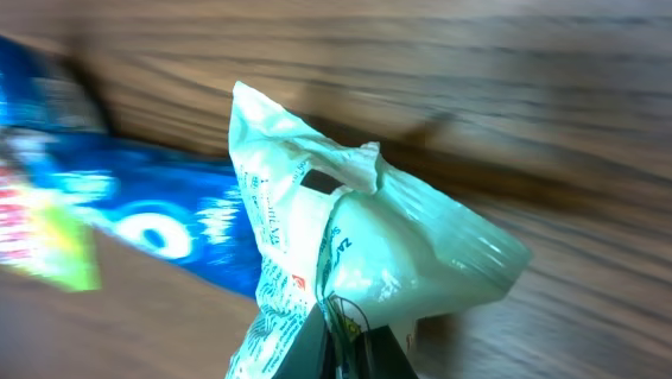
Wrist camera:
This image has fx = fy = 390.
further back: the spot at pixel (x=462, y=102) or the spot at pixel (x=50, y=86):
spot at pixel (x=50, y=86)
the spot at pixel (x=241, y=270) camera range (centimetres):
13.5
the spot at pixel (x=296, y=169) ↔ the spot at pixel (x=50, y=86) distance (centimetres):
13.4
viewer distance to the spot at pixel (x=295, y=184) (centimetres):
9.2
